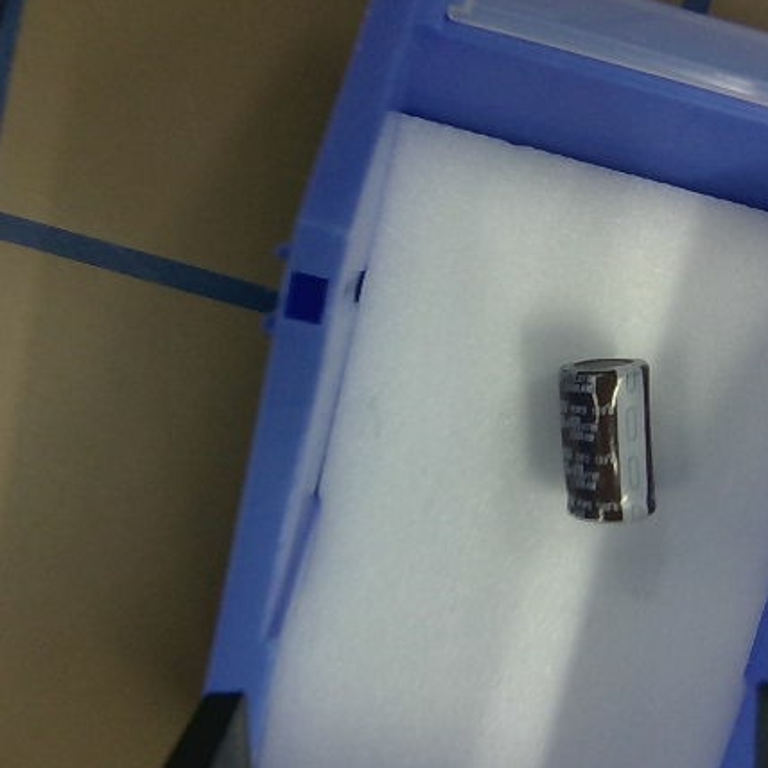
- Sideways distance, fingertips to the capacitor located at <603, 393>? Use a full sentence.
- To line the gripper up with the capacitor located at <603, 393>, it needs to move 1.7 in right.
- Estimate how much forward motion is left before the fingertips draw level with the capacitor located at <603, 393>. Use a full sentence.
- The approach-axis offset between the TCP and the capacitor located at <603, 393> is 4.9 in.
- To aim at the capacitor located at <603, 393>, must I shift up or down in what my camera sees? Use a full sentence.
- In the wrist camera frame, the gripper points at the capacitor located at <603, 393> by going up.
